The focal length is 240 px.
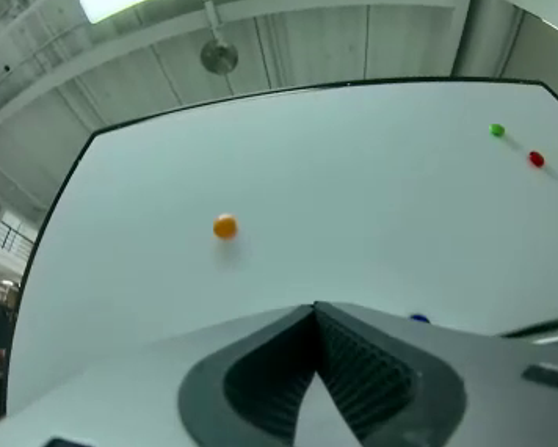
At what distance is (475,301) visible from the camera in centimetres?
19.9

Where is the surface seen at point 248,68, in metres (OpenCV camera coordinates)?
(-0.246, -1.083, 1.458)

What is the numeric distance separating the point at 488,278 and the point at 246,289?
272mm

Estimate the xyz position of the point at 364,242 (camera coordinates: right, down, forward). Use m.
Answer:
(0.097, 0.023, 0.260)

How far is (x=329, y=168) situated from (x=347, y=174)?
0.088ft

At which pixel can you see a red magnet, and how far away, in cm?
[535, 157], 24.4 cm

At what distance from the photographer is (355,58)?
1369 millimetres

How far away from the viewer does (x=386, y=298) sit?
8.92 inches

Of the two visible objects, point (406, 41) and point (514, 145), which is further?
point (406, 41)

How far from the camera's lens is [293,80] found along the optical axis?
154.3 cm

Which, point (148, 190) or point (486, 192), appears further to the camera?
point (148, 190)

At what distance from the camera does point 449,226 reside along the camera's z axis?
9.55 inches

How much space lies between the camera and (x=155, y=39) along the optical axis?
1.098 m

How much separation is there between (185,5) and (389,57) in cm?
141.7

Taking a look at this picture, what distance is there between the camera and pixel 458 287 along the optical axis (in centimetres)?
21.1

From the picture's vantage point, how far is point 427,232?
0.810 feet

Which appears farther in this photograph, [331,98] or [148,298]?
[331,98]

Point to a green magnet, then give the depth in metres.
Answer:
[496, 130], 0.285 metres

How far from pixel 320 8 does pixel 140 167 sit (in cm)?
148.4
